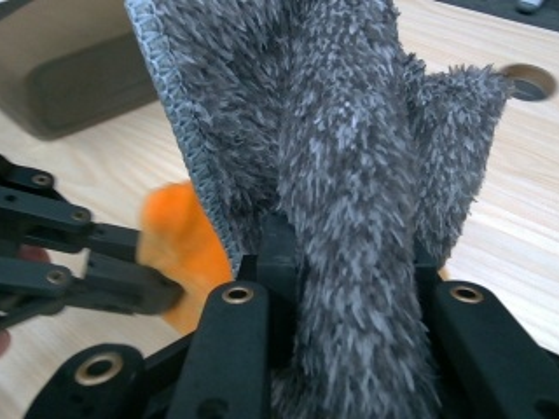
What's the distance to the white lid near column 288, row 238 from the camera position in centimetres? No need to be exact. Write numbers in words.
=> Not in this picture.
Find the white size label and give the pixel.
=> Not in frame.
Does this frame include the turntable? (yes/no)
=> No.
